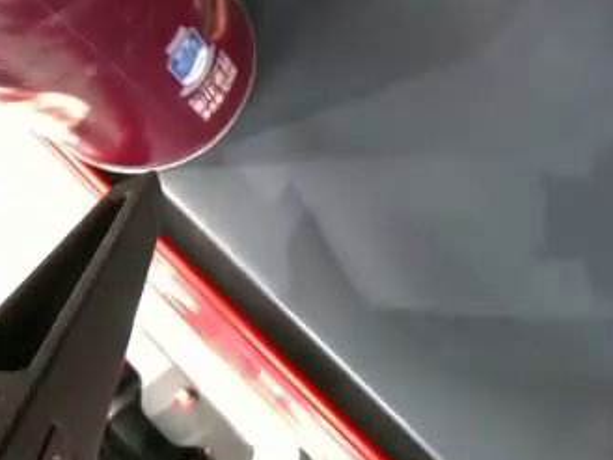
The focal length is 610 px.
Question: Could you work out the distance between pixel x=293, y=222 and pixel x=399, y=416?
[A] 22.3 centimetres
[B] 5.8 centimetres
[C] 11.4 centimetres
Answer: B

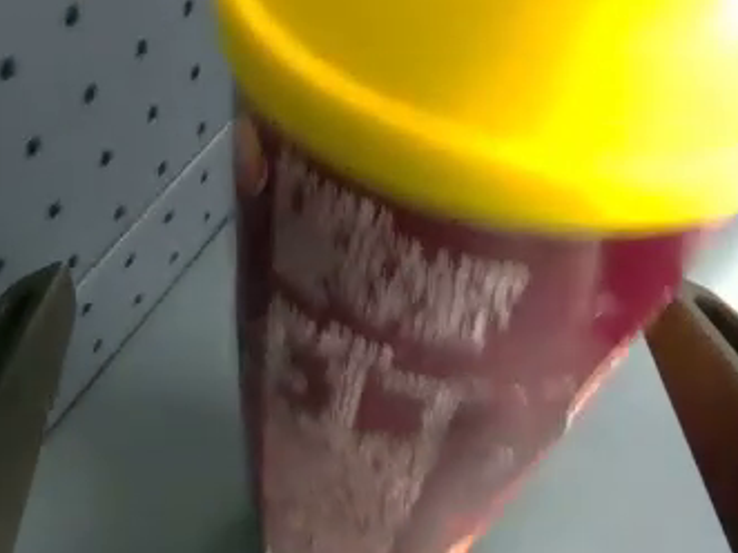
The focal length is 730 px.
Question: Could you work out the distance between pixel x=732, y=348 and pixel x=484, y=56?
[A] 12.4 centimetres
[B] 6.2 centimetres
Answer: B

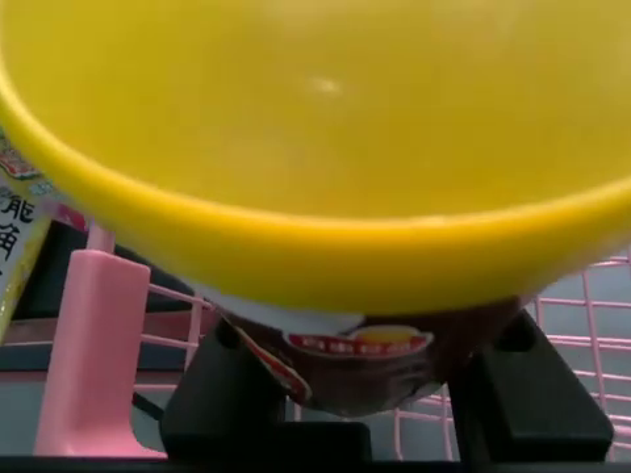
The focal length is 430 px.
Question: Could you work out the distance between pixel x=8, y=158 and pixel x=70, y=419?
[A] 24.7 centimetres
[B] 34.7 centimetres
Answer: A

